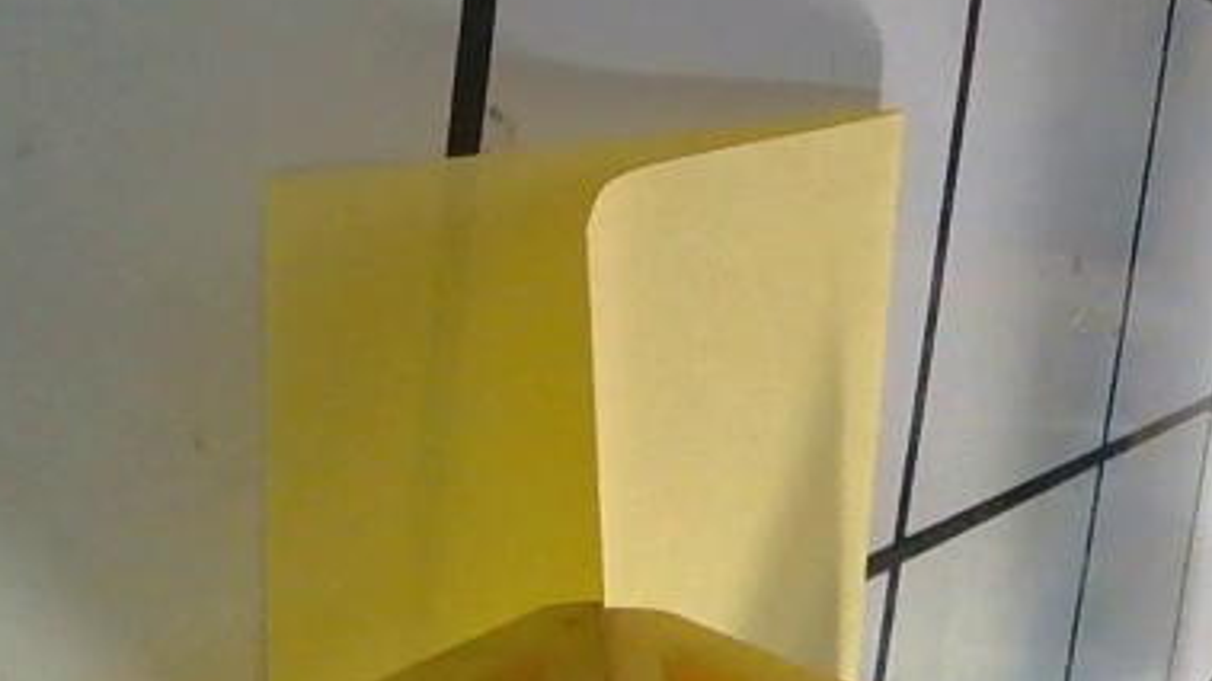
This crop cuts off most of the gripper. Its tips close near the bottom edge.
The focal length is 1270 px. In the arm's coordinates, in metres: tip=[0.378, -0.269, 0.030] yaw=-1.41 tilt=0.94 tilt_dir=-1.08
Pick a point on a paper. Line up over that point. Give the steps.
Paper: pixel (516, 398)
Going straight down, the gripper lands at: (445, 611)
Gap right in the image ≈ 0.009 m
Gap up in the image ≈ 0.016 m
Image right, in the arm's axes = (cos(yaw), sin(yaw)) = (cos(-1.41), sin(-1.41)) = (0.160, -0.987)
Image up, in the arm's axes = (-sin(yaw), cos(yaw)) = (0.987, 0.160)
Move = gap right × image right + gap up × image up = 0.009 × (0.160, -0.987) + 0.016 × (0.987, 0.160) = (0.017, -0.006) m
Target = tip + move = (0.378, -0.269) + (0.017, -0.006) = (0.395, -0.275) m
Distance to move = √(0.017² + (-0.006)²) = 0.018 m
Lined up before moving (within 0.02 m)? 0.018 < 0.02, so yes
